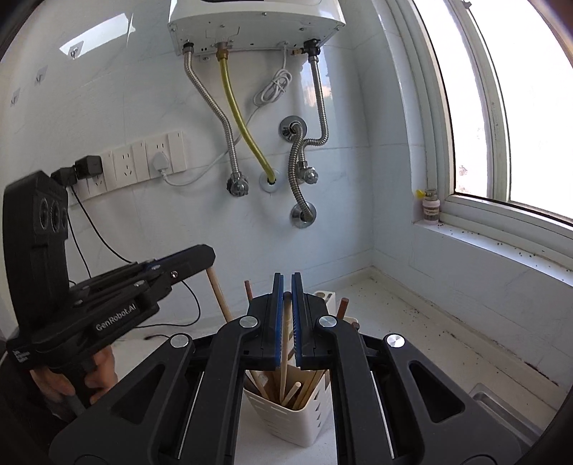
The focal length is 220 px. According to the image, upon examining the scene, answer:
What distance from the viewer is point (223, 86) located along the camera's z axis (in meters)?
0.365

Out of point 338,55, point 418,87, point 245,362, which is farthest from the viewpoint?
point 338,55

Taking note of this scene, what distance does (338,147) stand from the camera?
52.1 centimetres

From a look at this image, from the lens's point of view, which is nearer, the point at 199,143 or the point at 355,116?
the point at 199,143

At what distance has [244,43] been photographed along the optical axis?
346 mm

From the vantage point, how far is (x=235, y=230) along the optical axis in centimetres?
49.5

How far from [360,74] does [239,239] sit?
544 mm

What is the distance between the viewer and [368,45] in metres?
0.398

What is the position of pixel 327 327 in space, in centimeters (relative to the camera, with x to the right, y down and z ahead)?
(1.5, 3.7, 7.3)

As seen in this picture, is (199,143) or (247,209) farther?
(247,209)

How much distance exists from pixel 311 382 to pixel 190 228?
0.397 metres

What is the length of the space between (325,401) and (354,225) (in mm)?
461

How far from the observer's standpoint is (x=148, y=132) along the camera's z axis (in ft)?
1.233

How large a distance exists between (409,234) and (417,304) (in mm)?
183

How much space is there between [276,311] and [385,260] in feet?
1.917

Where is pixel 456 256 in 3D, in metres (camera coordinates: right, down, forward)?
(0.349, 0.062, 0.348)

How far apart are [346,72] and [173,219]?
22.66 inches

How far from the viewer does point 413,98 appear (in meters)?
0.390

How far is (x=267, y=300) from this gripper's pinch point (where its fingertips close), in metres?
0.033

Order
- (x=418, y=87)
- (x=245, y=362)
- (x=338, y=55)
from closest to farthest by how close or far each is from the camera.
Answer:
(x=245, y=362) → (x=418, y=87) → (x=338, y=55)

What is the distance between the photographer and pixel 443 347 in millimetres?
322

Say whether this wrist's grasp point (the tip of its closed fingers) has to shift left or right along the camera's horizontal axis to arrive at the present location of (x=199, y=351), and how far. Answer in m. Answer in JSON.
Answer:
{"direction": "left", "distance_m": 0.032}

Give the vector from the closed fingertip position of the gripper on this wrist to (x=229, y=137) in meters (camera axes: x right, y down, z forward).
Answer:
(-0.115, -0.215, 0.282)

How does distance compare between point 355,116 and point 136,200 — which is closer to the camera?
point 136,200

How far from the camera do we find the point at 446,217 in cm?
41.7

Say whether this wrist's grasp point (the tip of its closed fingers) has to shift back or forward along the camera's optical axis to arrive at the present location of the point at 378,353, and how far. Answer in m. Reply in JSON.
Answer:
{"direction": "back", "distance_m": 0.065}

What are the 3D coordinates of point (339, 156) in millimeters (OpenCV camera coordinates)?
(136, -176, 527)
